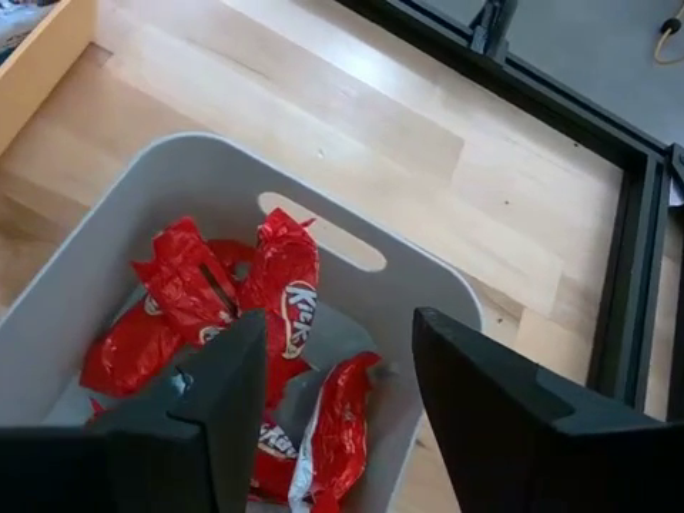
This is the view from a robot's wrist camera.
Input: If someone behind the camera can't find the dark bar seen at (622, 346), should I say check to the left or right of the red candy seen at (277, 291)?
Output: right
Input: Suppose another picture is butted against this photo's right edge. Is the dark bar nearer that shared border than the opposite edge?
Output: yes
